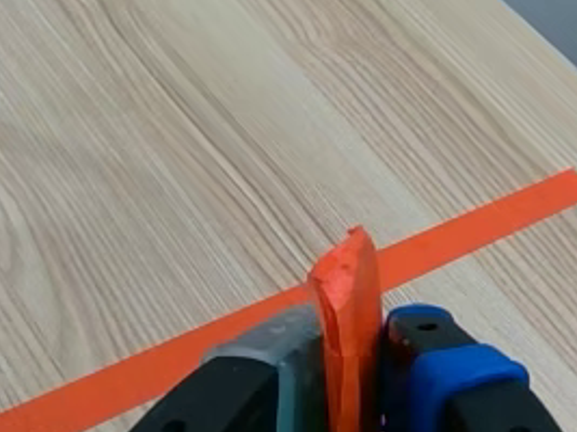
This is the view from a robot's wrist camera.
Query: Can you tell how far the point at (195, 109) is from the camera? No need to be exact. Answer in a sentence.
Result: The distance from the camera to the point at (195, 109) is 417 mm.
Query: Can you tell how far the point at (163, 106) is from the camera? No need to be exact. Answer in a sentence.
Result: The distance from the camera to the point at (163, 106) is 416 mm.
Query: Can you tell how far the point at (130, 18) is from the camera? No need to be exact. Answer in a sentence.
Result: The distance from the camera to the point at (130, 18) is 456 mm.
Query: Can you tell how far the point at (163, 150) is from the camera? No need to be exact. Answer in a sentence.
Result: The distance from the camera to the point at (163, 150) is 397 mm.
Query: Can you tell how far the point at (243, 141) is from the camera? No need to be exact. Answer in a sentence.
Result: The distance from the camera to the point at (243, 141) is 405 mm.
